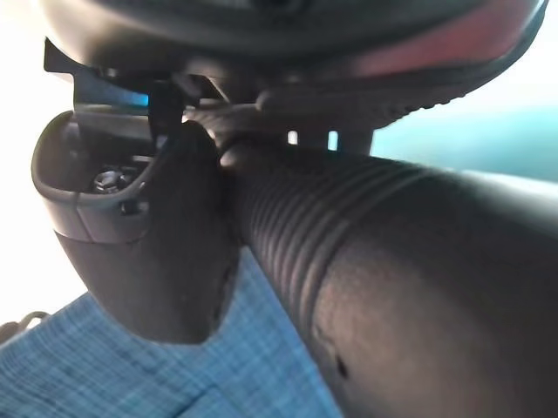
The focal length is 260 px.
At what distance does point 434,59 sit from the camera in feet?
0.149

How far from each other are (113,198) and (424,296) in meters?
0.055

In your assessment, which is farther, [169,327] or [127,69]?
[169,327]

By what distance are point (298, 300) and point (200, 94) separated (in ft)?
0.165

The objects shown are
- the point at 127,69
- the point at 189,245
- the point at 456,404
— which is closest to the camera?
the point at 456,404

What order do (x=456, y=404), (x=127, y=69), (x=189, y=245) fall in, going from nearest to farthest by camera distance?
(x=456, y=404) < (x=127, y=69) < (x=189, y=245)

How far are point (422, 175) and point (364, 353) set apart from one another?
2.9 centimetres

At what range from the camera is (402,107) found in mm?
61

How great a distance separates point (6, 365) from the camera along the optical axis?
0.278ft

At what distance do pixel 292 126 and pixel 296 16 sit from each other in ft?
0.106

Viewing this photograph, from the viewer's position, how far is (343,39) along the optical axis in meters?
0.040

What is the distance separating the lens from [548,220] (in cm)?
3.0

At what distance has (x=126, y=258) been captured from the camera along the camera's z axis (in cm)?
5.9

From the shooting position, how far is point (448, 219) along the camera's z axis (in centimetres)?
3.6

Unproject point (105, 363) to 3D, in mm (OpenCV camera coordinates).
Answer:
(-57, 48, 86)

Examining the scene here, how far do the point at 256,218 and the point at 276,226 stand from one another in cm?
1.3

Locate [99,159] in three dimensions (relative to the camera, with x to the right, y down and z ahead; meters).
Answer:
(-0.038, -0.012, 0.056)

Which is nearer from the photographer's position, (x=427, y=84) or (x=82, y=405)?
(x=427, y=84)

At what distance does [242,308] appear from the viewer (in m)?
0.096

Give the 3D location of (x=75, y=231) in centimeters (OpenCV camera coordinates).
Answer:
(-4.3, 0.3, 5.6)

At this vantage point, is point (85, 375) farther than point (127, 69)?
Yes

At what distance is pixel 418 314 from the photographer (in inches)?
1.27
